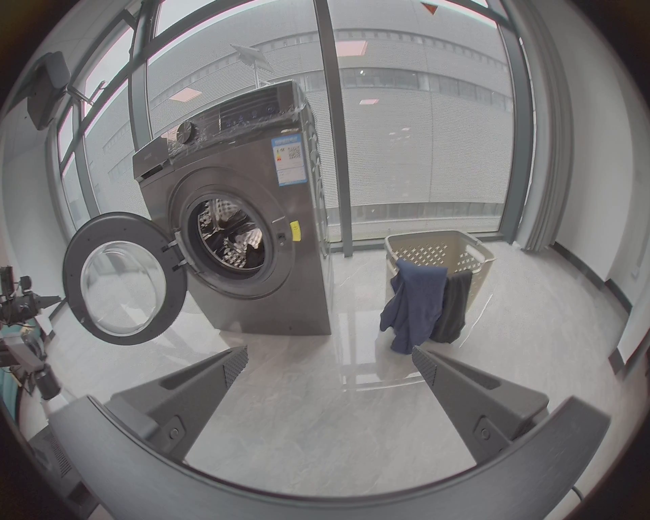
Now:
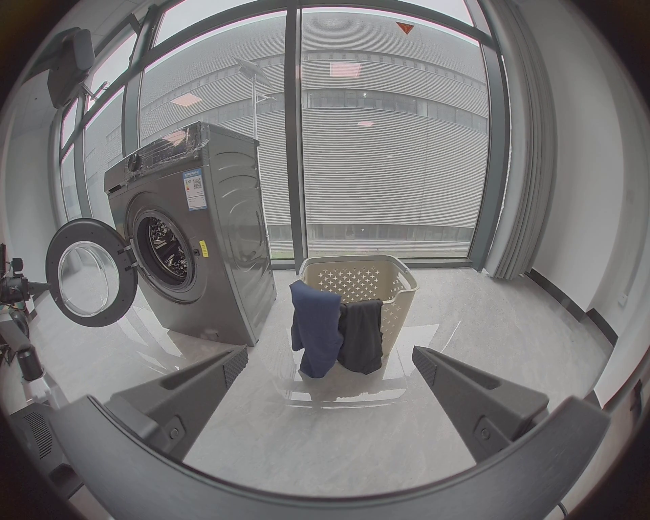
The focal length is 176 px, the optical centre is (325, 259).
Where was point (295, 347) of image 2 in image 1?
[383, 327]
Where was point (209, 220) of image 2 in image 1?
[307, 196]
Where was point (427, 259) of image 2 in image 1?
hidden
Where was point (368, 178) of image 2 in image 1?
[410, 156]
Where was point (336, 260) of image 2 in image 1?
[411, 237]
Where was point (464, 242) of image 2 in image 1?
[492, 217]
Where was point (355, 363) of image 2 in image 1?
[444, 334]
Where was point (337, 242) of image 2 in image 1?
[381, 222]
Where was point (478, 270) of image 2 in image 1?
[510, 243]
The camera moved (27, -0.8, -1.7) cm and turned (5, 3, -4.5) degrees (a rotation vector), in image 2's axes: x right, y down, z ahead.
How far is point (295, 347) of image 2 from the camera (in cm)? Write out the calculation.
In image 1: (383, 327)
Lens distortion: too large to triangulate
Depth ≈ 59.7 cm
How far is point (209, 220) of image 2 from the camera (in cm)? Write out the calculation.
In image 1: (307, 196)
Lens distortion: too large to triangulate
Depth ≈ 42.8 cm
